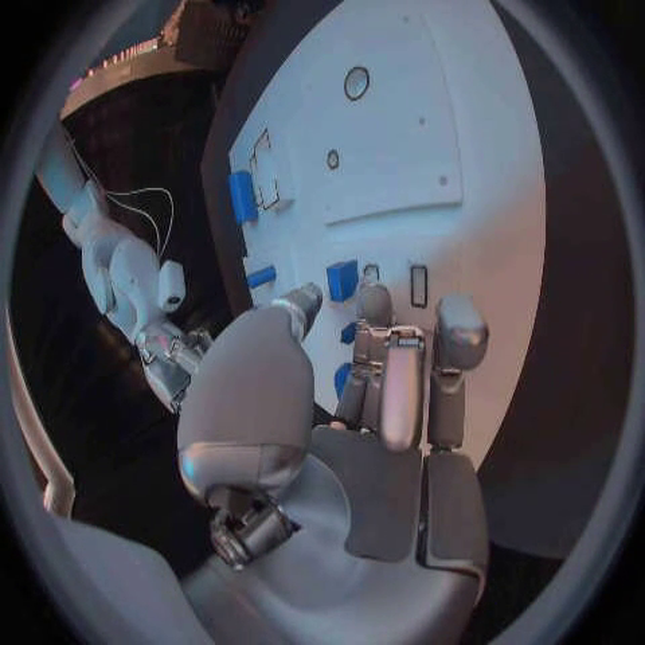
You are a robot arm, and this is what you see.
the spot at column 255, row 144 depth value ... 16.2 centimeters
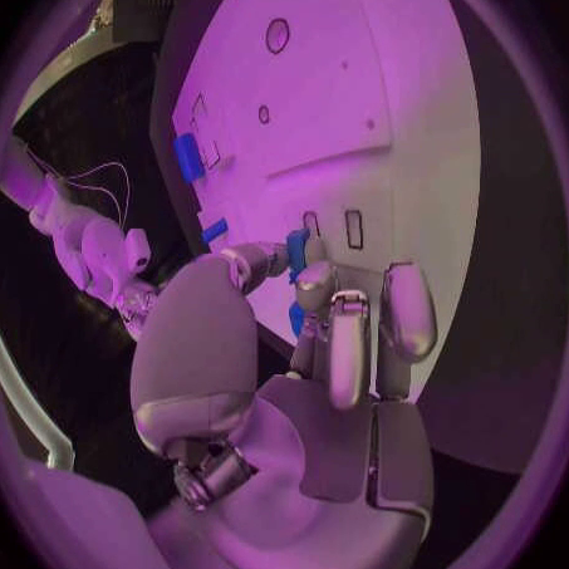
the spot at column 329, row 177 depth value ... 10.7 centimeters
